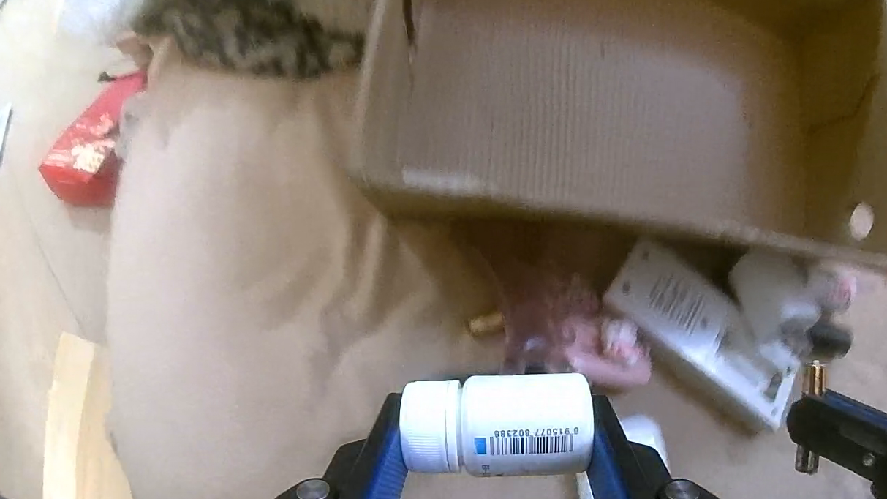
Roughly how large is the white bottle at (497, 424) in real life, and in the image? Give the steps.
Actual size ≈ 4.4 cm
Edge pixels: (400, 428), (594, 422)
Apparent size = √((594 − 400)² + (428 − 422)²) = 194 px
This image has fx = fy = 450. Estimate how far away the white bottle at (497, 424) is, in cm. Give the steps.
Distance from the camera = focal length × actual size / apparent size = 450 × 4.4 / 194 = 10.2 cm
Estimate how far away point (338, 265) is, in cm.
20.3
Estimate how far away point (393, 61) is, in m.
0.16
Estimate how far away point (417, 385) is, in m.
0.11
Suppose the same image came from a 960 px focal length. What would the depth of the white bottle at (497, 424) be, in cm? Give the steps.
Distance from the camera = focal length × actual size / apparent size = 960 × 4.4 / 194 = 21.8 cm
